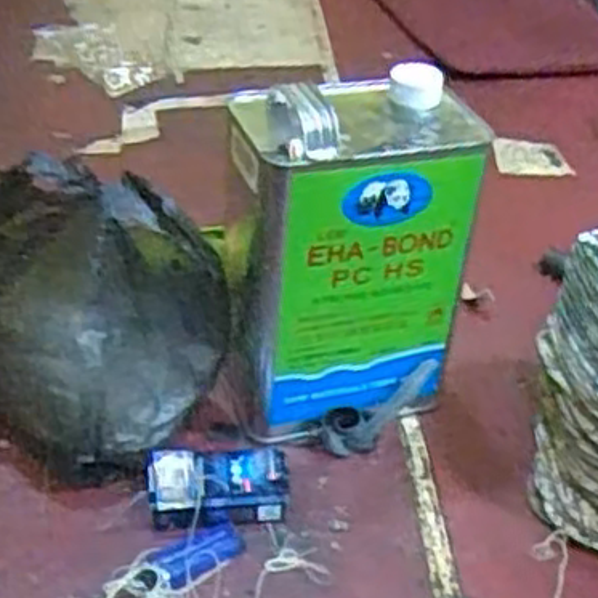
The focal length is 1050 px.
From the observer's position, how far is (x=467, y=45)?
61.65 inches

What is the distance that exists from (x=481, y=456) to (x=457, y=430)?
0.033 meters

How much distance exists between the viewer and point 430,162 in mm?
723

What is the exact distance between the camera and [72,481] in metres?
0.783

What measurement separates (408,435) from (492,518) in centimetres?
10.9

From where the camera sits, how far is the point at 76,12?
1.758 metres

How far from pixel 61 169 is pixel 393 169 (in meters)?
0.229

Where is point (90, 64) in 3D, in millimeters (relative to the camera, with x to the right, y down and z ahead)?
(-286, -322, 1470)

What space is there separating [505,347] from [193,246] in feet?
1.133

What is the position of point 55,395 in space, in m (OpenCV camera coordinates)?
(-0.177, 0.070, 0.770)

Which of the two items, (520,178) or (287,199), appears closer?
(287,199)

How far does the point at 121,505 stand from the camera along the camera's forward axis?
0.753 meters

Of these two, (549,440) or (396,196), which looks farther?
(549,440)

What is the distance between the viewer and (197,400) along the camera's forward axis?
82.1 cm

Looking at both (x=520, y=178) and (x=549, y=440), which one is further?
(x=520, y=178)

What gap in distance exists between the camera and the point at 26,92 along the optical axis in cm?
144.1

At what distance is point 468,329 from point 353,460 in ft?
0.690

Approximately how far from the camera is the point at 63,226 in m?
0.740

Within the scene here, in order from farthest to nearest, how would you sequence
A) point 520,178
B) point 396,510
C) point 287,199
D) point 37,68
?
point 37,68
point 520,178
point 396,510
point 287,199

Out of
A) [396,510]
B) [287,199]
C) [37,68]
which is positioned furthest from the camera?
[37,68]

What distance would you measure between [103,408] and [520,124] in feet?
2.761

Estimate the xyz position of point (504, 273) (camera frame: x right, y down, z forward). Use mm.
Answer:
(206, -26, 1043)

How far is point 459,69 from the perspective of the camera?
1519mm
